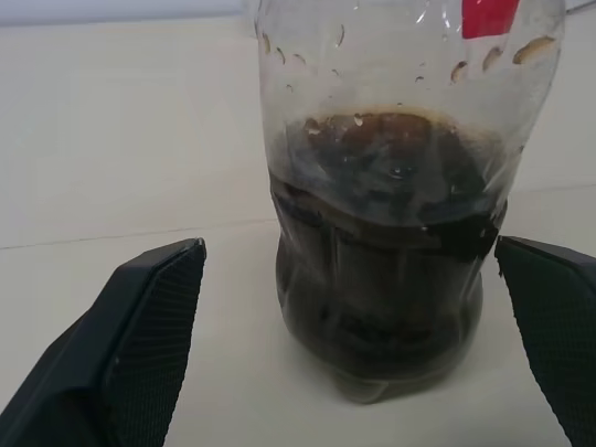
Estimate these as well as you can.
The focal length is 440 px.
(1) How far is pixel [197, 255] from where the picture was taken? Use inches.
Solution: Approx. 3.8 inches.
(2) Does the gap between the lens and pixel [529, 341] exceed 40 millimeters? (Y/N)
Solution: Y.
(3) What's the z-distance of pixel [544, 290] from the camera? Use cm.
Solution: Approx. 8.1 centimeters.
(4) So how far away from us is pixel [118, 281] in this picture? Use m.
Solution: Approx. 0.075 meters.
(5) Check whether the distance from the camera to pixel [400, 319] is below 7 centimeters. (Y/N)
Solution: N.
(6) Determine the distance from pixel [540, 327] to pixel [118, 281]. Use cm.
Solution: Approx. 7.8 centimeters.
